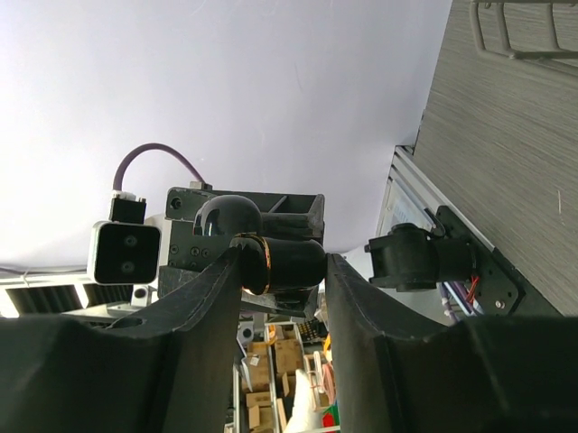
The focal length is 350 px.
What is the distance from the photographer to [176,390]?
6.1 cm

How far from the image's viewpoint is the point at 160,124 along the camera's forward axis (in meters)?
0.644

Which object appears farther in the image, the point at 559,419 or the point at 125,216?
the point at 125,216

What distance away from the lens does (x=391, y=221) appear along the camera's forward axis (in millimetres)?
780

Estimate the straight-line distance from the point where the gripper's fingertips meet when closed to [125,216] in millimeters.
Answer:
149

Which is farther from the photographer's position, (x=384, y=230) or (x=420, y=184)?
(x=384, y=230)

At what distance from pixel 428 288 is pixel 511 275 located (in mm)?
98

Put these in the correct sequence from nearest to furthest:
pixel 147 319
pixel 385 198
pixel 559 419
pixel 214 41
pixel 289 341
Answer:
pixel 559 419 < pixel 147 319 < pixel 214 41 < pixel 385 198 < pixel 289 341

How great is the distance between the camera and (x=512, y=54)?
0.734 ft

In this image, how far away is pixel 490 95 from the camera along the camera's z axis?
0.455 m

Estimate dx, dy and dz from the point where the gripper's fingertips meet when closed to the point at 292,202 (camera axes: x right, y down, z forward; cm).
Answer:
(0.4, -2.6, 6.6)

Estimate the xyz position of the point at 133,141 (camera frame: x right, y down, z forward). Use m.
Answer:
(-0.293, -0.139, 0.654)

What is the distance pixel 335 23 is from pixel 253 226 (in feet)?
1.847

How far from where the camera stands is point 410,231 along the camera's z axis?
0.467 m

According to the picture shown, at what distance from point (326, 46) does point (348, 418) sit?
0.626m

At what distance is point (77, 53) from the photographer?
0.559m

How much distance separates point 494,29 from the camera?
0.444 meters

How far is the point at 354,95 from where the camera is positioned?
0.664 m

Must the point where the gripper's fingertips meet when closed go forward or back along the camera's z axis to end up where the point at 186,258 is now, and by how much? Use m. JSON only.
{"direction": "forward", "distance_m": 0.082}

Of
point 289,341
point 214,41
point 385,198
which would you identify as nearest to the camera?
point 214,41

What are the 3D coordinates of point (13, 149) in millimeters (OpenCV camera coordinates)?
(-501, -121, 631)

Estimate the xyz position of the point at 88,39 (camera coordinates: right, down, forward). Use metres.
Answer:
(-0.317, -0.279, 0.550)

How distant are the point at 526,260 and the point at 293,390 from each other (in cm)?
365.0

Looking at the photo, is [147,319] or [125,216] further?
[125,216]

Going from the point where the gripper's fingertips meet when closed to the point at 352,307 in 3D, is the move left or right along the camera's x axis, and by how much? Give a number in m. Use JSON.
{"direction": "right", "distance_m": 0.017}

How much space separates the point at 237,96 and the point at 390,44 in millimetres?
285

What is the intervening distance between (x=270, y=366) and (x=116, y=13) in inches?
151.73
